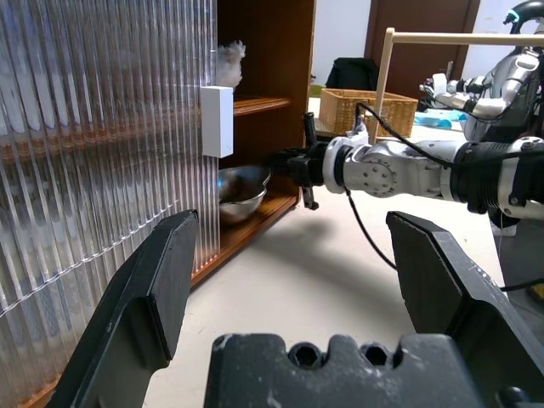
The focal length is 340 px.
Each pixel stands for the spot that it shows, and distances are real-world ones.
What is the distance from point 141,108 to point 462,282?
0.219 meters

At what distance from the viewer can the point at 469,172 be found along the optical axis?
0.294m

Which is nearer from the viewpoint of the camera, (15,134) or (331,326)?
(15,134)

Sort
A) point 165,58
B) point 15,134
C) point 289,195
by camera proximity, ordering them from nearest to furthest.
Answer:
point 15,134 < point 165,58 < point 289,195

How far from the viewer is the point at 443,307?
76 mm

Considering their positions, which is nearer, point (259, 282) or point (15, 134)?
point (15, 134)

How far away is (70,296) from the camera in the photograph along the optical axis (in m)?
0.206

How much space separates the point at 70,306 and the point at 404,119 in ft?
3.341

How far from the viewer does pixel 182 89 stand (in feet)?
0.841

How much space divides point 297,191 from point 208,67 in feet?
0.894

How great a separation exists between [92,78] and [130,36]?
3.8 centimetres

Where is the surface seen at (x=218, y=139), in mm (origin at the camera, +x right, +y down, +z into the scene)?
(-46, -55, 284)

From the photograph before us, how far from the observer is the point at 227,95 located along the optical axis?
0.279 metres

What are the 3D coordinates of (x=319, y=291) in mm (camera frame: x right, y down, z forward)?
(47, 88, 334)

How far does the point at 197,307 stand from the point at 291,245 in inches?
5.83

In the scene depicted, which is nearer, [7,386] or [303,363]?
[303,363]

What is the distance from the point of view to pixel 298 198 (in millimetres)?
521

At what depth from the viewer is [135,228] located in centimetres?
24.3

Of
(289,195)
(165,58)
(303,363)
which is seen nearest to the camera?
(303,363)

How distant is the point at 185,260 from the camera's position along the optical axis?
0.307ft

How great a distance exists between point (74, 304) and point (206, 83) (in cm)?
19.2

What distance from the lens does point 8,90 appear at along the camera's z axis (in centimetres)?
15.6

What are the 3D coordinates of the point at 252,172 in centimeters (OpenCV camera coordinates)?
(-2.8, -4.4, 45.9)
